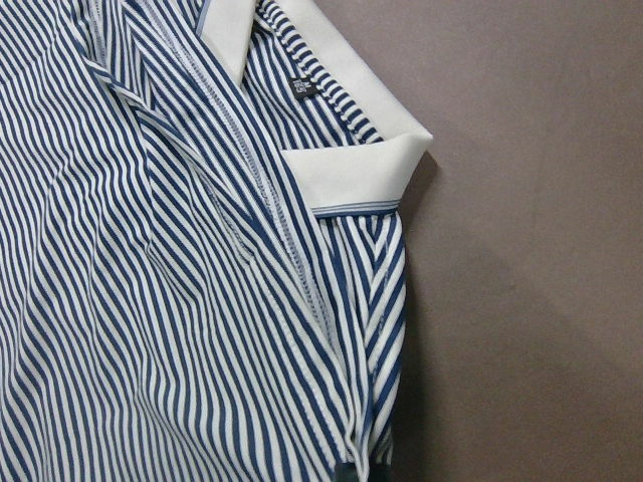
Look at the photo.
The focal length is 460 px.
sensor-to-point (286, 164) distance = 25.6 cm
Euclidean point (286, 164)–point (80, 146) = 15.7 cm
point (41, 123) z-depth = 33.2 cm
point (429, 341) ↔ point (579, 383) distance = 6.6 cm
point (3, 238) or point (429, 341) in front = point (429, 341)
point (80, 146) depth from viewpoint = 31.4 cm
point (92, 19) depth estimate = 33.8 cm
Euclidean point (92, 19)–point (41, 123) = 8.4 cm
